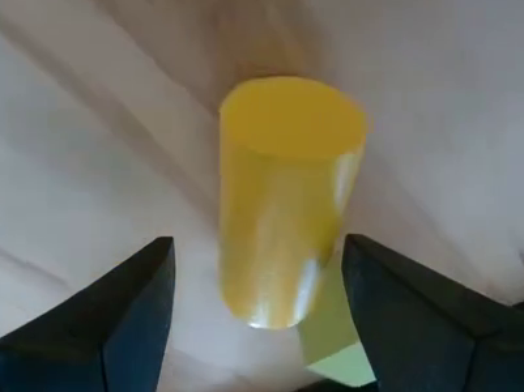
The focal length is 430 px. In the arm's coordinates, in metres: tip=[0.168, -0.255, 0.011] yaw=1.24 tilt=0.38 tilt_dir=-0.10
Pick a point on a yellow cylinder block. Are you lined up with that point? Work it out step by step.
Yellow cylinder block: pixel (286, 207)
Spot straight below the gripper: (259, 257)
Gap right in the image ≈ 0.002 m
Gap up in the image ≈ 0.027 m
Image right, in the arm's axes = (cos(yaw), sin(yaw)) = (cos(1.24), sin(1.24)) = (0.325, 0.946)
Image up, in the arm's axes = (-sin(yaw), cos(yaw)) = (-0.946, 0.325)
Move = gap right · image right + gap up · image up = 0.002 · (0.325, 0.946) + 0.027 · (-0.946, 0.325) = (-0.025, 0.011) m
Goal = tip + move = (0.168, -0.255) + (-0.025, 0.011) = (0.143, -0.244) m
Length of the move = √((-0.025)² + 0.011²) = 0.027 m
Lined up (within 0.02 m)? 0.027 ≥ 0.02, so no
